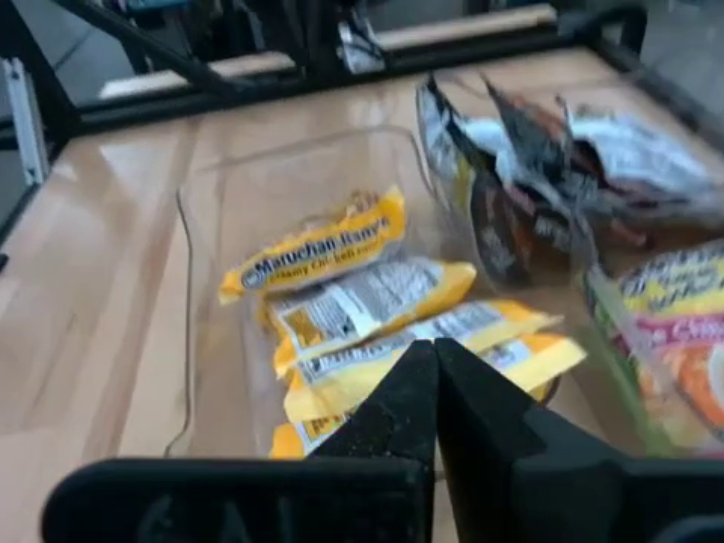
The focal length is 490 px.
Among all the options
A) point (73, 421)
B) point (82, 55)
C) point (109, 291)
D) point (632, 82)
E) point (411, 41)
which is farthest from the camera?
point (82, 55)

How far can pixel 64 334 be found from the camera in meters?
0.40

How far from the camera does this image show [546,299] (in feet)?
1.15

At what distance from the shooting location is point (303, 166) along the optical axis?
0.54m

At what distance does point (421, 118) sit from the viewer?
35.1 cm

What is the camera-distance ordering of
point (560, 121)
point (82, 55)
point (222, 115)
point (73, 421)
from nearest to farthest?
point (73, 421) → point (560, 121) → point (222, 115) → point (82, 55)

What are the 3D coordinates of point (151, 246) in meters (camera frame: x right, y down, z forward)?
(-0.200, -0.024, 0.472)

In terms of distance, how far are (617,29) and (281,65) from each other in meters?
0.48

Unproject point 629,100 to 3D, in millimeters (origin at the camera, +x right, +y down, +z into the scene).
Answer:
(311, -199, 549)

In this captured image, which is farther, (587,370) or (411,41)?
(411,41)

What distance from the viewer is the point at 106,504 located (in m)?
0.04

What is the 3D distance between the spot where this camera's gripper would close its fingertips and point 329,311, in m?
0.17

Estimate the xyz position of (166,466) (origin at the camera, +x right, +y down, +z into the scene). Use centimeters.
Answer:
(-1.4, 1.4, 3.5)

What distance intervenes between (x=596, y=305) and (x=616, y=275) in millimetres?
38

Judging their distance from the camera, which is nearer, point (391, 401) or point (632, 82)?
point (391, 401)

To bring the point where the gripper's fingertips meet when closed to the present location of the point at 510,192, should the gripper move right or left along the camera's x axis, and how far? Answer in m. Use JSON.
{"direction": "right", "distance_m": 0.077}

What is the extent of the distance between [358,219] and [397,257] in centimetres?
3.4

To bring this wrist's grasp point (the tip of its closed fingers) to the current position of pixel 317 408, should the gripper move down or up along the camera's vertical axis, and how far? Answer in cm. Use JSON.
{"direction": "down", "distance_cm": 4.0}

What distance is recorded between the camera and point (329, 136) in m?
0.58

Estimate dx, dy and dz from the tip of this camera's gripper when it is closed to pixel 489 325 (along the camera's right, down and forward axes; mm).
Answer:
(41, 4, 101)

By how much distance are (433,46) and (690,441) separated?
635 millimetres

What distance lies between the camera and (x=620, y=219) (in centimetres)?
29.7

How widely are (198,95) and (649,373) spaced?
64.7cm

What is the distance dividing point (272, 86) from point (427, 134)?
398 mm

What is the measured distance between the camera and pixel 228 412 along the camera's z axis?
12.85 inches

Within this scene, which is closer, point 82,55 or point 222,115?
point 222,115

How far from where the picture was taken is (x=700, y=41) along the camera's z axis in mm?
2522
